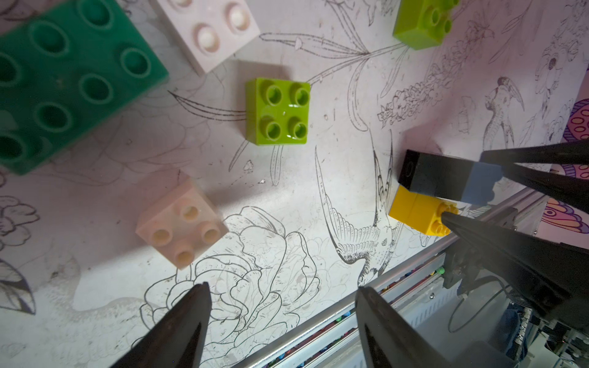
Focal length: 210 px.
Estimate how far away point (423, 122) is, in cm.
19.8
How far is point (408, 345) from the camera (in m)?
0.065
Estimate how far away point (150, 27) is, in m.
0.093
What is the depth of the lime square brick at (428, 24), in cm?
14.0
